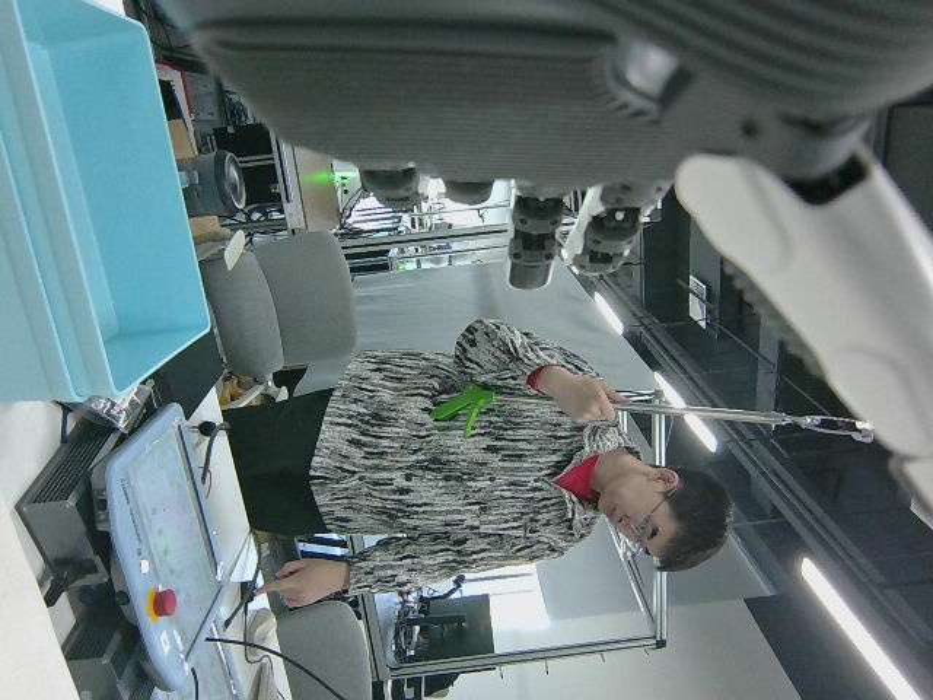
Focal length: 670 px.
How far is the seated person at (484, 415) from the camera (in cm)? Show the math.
Real size ≈ 56.1 cm
Endpoints: (476, 321), (499, 568)
Size in pixels = √((499 - 476)² + (568 - 321)²) = 248 px
Distance from the camera = focal length × real size / size in pixels = 670 × 56.1 / 248 = 151.6 cm
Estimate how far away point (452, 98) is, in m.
0.081
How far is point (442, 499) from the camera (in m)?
1.472
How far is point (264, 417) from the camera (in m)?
1.518
